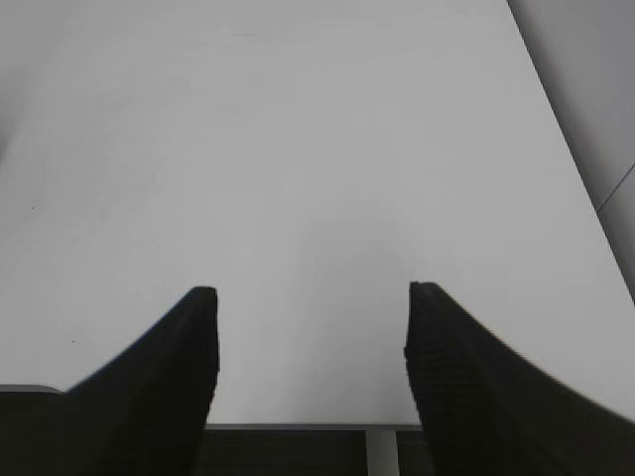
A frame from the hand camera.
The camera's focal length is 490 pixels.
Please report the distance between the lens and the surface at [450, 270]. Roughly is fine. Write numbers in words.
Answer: Forty-one centimetres
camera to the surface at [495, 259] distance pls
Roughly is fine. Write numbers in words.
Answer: Forty-two centimetres
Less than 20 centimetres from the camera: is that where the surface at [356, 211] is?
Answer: Nope
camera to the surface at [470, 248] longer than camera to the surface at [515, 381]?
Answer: Yep
